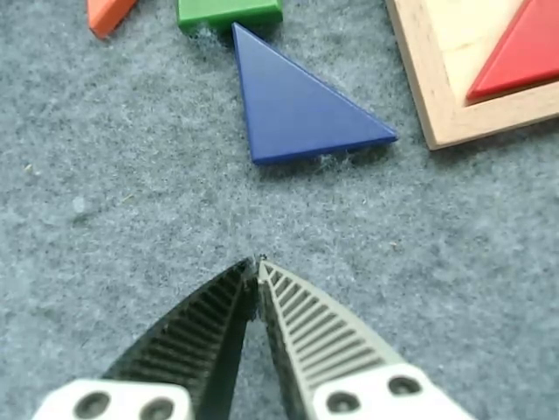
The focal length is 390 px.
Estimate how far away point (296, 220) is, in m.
0.135
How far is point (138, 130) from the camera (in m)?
0.141
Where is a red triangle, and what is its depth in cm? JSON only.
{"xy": [525, 57], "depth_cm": 12.0}
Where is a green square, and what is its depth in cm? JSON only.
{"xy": [218, 13], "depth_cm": 13.0}
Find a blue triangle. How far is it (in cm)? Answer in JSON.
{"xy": [298, 118], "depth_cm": 12.6}
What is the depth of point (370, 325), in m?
0.130
